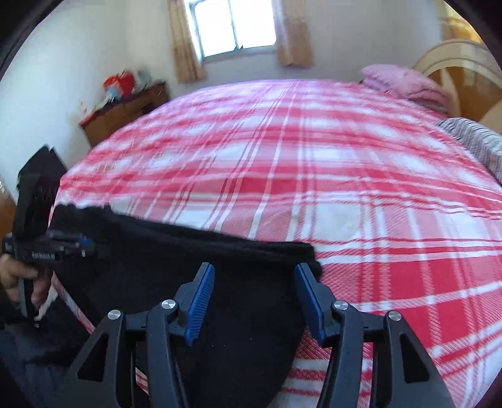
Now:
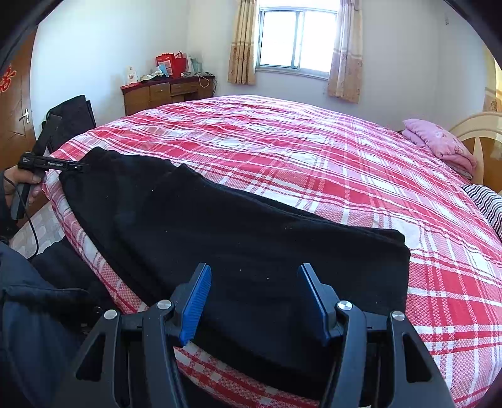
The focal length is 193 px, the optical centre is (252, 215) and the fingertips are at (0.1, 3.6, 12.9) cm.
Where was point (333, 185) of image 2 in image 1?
[253, 180]
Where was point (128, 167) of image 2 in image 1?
[79, 222]
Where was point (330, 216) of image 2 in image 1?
[237, 227]
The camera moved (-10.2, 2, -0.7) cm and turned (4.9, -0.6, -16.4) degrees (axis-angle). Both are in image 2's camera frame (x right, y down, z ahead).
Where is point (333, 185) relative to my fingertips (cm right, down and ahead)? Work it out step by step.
Match in image 1: (253, 180)
Lens distortion: too large to triangulate
Depth by eye ≈ 25.9 cm
Right of the camera ≈ 11.7 cm
Down from the camera ≈ -4.4 cm
Offset = (right, down, depth) - fingertips = (11.7, -4.4, 25.9) - (0.1, 3.6, 12.9) = (11.6, -8.0, 13.0) cm
Would the fingertips close on that exact spot? no
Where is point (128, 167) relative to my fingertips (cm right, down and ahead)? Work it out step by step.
Match in image 1: (79, 222)
Lens distortion: too large to triangulate
Depth by eye ≈ 25.5 cm
Right of the camera ≈ -19.9 cm
Down from the camera ≈ -7.7 cm
Offset = (right, down, depth) - fingertips = (-19.9, -7.7, 25.5) - (0.1, 3.6, 12.9) = (-20.0, -11.3, 12.6) cm
Would the fingertips close on that exact spot? no
